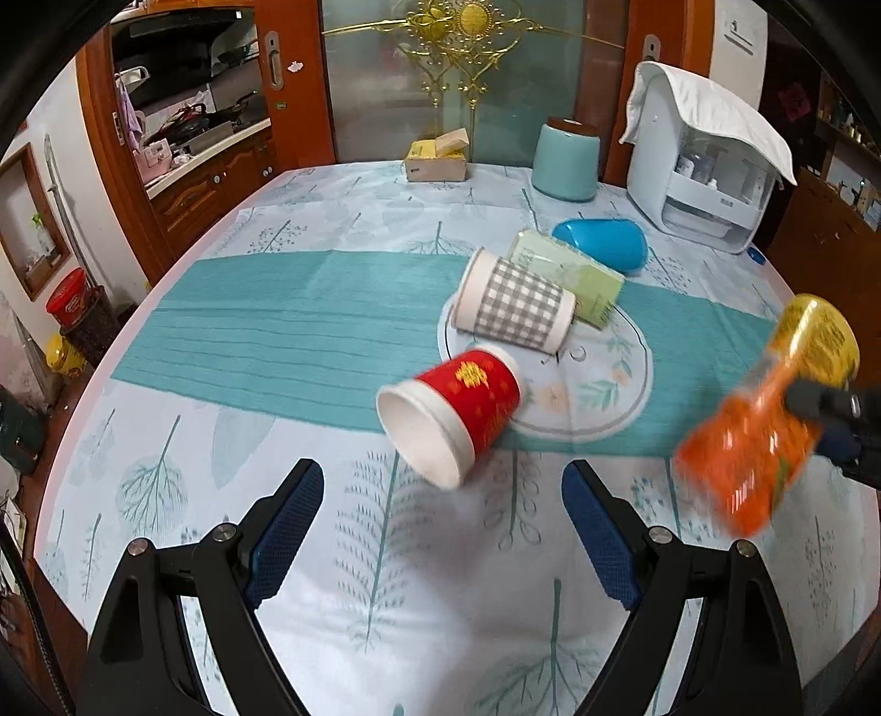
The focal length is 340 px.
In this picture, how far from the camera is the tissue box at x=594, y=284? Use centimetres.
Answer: 26.4 cm
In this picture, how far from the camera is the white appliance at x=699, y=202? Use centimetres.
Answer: 36.6 cm
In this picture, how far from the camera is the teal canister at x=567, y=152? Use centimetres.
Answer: 42.2 cm
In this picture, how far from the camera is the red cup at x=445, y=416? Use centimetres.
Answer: 17.2 cm
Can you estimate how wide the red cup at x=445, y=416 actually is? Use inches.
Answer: 2.3 in
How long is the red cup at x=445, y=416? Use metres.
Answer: 0.091 m
